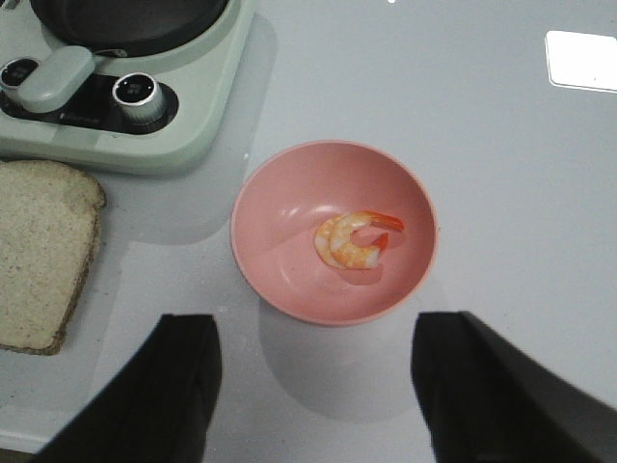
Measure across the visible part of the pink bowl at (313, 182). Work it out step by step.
Actual size ~ 13.3 cm
Opposite edges: (231, 233), (437, 233)
Apparent size = 437 - 231 = 206 px
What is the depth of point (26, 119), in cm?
34.8
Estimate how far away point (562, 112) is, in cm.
42.6
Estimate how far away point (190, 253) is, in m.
0.36
